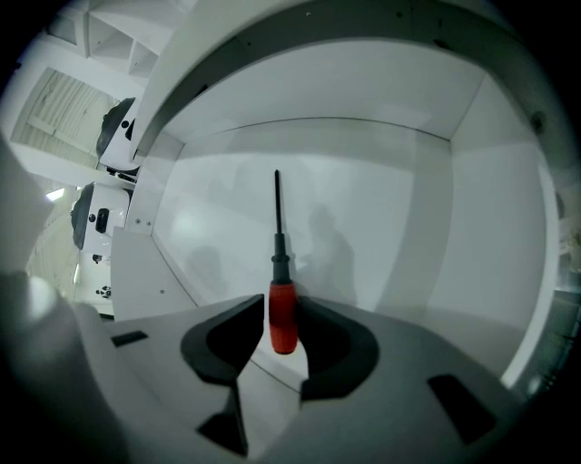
Input: What's the length of the vector from the open white drawer at (362, 207) to the screwdriver at (282, 318)? [cm] No need to be exact.
Output: 11
Input: What's the length of the vector from pixel (269, 149) to pixel (182, 182)? [cm] No need to be exact.
Output: 23
Input: What's the length of the vector from pixel (168, 292) to pixel (288, 130)? [cm] No need to be exact.
Output: 30
